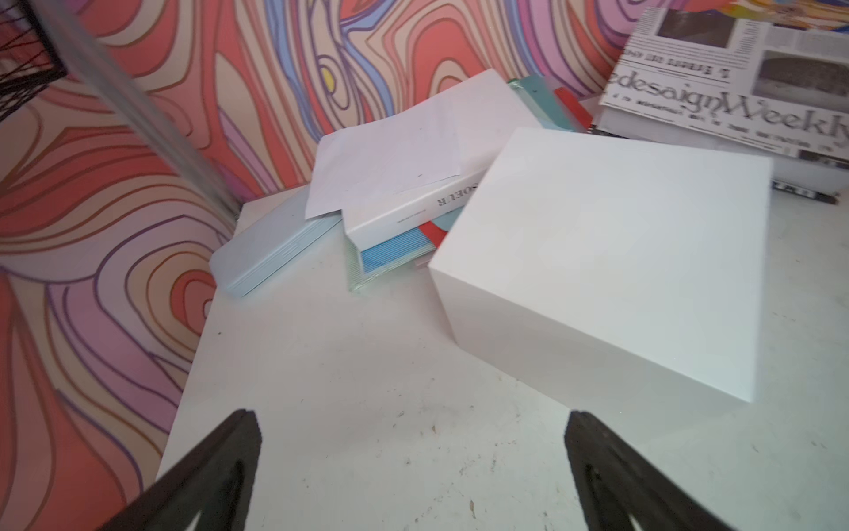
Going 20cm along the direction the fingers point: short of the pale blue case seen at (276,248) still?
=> Yes
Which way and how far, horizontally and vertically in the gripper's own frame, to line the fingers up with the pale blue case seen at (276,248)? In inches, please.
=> Move 8.2in to the left and 3.4in down.
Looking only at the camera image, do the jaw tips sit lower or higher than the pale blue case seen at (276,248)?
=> In the camera image, the jaw tips appear lower than the pale blue case seen at (276,248).
